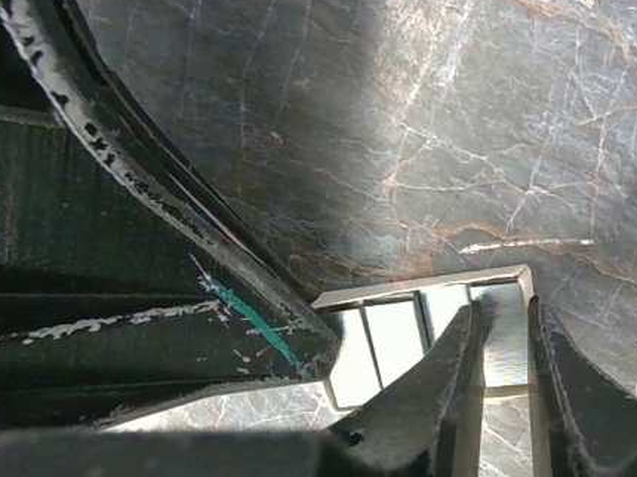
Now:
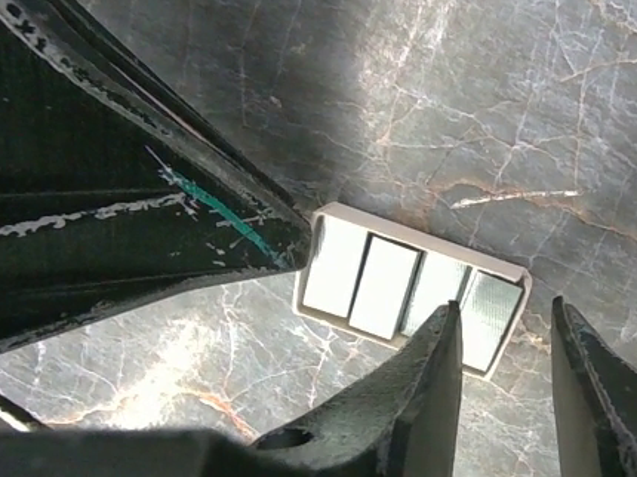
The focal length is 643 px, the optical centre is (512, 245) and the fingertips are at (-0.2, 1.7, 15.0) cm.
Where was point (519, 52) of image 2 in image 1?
[535, 93]
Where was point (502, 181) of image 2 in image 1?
[514, 227]
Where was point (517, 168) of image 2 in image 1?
[531, 213]
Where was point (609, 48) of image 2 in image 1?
[632, 91]
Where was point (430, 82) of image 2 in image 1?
[440, 121]
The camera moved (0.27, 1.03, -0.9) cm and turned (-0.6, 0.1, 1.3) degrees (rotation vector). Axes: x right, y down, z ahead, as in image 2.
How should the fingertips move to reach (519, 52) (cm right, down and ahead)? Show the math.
Same point in image 1: (535, 93)
Lens distortion: small
Without the rotation = (535, 93) rotated by (0.6, -0.1, -1.3) degrees = (530, 85)
Shift in y = 85 − 52 = 33 px
Pixels from centre = 85 − 245 = -160 px
Depth = (focal length × move down − pixels from centre × move ahead) / shift = (643 × 1.03 − (-160) × (-0.9)) / 33 = (662.29 − 144) / 33 = 518.29 / 33 = 15.7 cm
Right of the camera = (x − centre x) × depth / focal length = (519 − 512) × 15.7 / 643 = 0.2 cm
Down from the camera = (y − centre y) × depth / focal length = (52 − 245) × 15.7 / 643 = -4.7 cm
Offset = (right, down, depth) − fingertips = (0.2, -4.7, 15.7) − (-0.2, 1.7, 15.0) = (0.4, -6.4, 0.7) cm
Would the fingertips close on that exact spot? no
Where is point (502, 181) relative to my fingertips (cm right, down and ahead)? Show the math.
Same point in image 1: (514, 227)
Lens distortion: small
Without the rotation = (514, 227) rotated by (0.6, -0.1, -1.3) degrees = (512, 220)
Shift in y = 220 − 181 = 39 px
Pixels from centre = 220 − 245 = -25 px
Depth = (focal length × move down − pixels from centre × move ahead) / shift = (643 × 1.03 − (-25) × (-0.9)) / 39 = (662.29 − 22.5) / 39 = 639.79 / 39 = 16.4 cm
Right of the camera = (x − centre x) × depth / focal length = (502 − 512) × 16.4 / 643 = -0.3 cm
Down from the camera = (y − centre y) × depth / focal length = (181 − 245) × 16.4 / 643 = -1.6 cm
Offset = (right, down, depth) − fingertips = (-0.3, -1.6, 16.4) − (-0.2, 1.7, 15.0) = (-0.1, -3.3, 1.4) cm
Would the fingertips close on that exact spot? no
